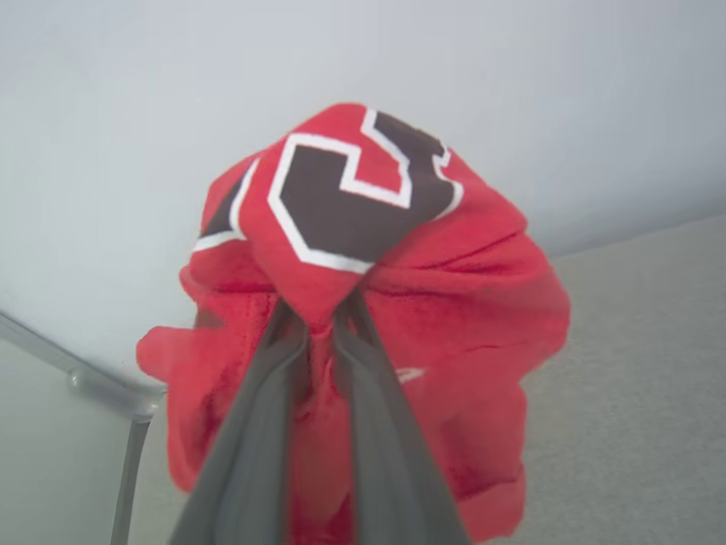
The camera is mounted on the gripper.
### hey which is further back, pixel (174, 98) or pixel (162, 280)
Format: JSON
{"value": "pixel (162, 280)"}

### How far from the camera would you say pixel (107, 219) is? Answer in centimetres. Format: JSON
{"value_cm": 43}

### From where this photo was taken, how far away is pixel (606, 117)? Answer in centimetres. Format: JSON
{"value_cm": 42}

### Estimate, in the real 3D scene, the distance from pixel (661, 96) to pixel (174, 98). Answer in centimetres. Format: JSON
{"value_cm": 51}

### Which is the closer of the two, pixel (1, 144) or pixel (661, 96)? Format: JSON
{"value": "pixel (1, 144)"}

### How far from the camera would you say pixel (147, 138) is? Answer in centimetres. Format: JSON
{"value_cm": 36}

